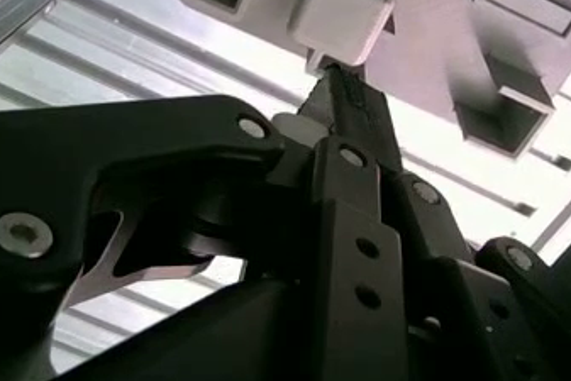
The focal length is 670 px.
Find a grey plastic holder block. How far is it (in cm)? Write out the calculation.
Pixel: (509, 127)
Edge pixels: (483, 142), (526, 72)
Apparent span = √((526 − 483)² + (142 − 72)²) = 82 px
Actual span ≈ 4.5 cm
Depth = focal length × actual span ÷ apparent span = 670 × 4.5 ÷ 82 = 36.8 cm
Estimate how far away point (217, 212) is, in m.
0.114
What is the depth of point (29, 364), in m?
0.074
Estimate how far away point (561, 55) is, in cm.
36.5
